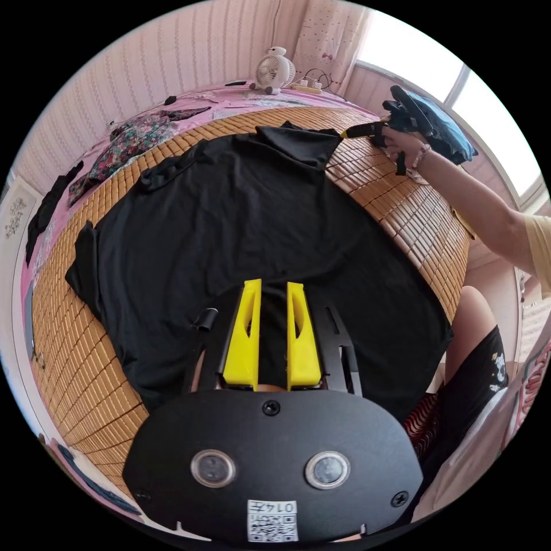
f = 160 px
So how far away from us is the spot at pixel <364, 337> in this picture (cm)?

17.7 centimeters

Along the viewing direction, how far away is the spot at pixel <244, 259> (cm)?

20.0 centimeters

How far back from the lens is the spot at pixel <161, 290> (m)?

0.178 meters

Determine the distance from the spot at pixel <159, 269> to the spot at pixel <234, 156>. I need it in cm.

25.2 centimeters

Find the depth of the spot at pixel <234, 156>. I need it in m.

0.258 meters

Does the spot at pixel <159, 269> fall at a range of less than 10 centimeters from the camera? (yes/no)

no

